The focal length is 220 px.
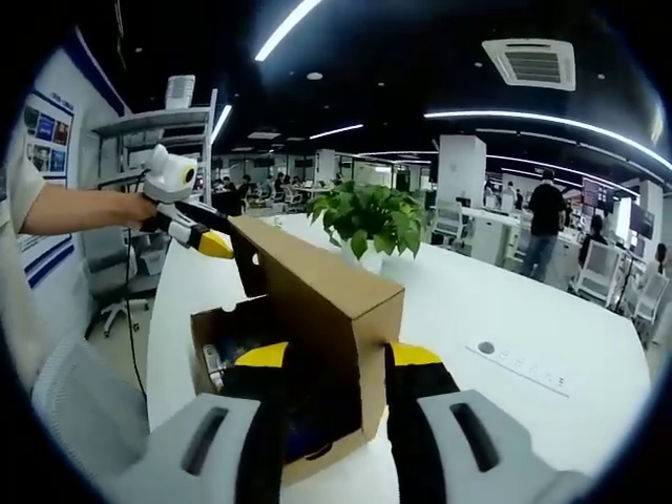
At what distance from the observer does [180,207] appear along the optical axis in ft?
0.89

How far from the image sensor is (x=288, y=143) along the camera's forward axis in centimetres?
609.0

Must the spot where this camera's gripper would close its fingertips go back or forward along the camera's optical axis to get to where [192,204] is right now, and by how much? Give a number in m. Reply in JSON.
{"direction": "forward", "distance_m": 0.163}

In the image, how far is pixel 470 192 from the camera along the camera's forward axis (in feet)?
14.83

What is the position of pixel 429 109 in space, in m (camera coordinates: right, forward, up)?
(1.855, 3.492, 2.764)

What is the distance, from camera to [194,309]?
465mm

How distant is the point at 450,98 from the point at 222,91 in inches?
153.41

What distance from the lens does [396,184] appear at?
5791mm

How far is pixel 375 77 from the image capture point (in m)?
2.55

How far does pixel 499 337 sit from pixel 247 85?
406.9 centimetres

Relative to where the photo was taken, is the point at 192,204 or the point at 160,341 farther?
the point at 160,341

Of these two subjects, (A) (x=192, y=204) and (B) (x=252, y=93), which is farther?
(B) (x=252, y=93)

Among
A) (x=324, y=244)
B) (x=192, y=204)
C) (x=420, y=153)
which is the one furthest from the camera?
(x=420, y=153)

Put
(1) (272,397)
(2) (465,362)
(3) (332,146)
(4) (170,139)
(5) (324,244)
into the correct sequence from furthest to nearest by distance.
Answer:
(3) (332,146) > (4) (170,139) > (5) (324,244) > (2) (465,362) > (1) (272,397)

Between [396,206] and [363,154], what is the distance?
6.01 m

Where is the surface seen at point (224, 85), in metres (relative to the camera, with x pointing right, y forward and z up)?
(-1.785, 2.457, 2.585)

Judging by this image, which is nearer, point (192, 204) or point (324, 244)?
point (192, 204)

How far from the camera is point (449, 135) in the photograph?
180.50 inches

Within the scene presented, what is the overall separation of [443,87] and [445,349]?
371.6cm

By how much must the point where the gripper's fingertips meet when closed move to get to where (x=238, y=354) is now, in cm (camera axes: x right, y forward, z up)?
(-17.3, 18.2, -11.9)

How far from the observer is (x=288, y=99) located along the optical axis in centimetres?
346.3

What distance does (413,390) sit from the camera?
0.06 m

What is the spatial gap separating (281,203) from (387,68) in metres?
4.36

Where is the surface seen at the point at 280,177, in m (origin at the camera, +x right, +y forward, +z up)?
(-1.646, 6.155, 2.079)

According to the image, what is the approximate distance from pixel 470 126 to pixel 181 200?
5.60m

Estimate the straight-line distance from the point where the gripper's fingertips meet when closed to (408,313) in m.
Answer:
0.43

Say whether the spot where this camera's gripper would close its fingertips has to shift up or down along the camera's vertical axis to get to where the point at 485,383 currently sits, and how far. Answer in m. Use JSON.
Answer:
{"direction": "down", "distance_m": 0.182}
